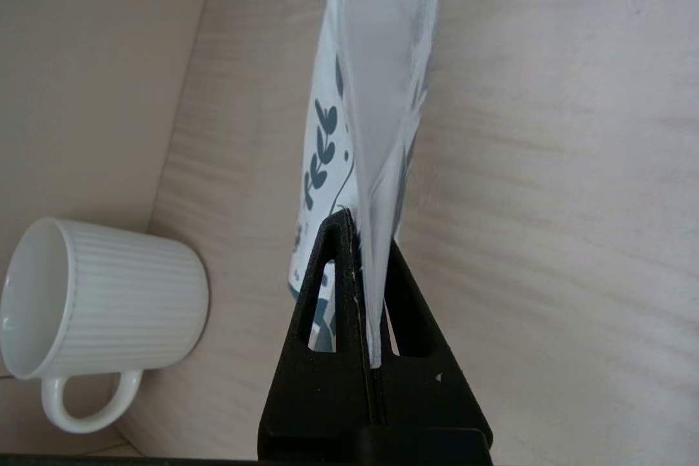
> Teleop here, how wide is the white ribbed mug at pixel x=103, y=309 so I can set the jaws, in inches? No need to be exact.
Looks like 5 in.
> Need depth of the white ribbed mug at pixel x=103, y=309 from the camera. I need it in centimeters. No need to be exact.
Depth: 24 cm.
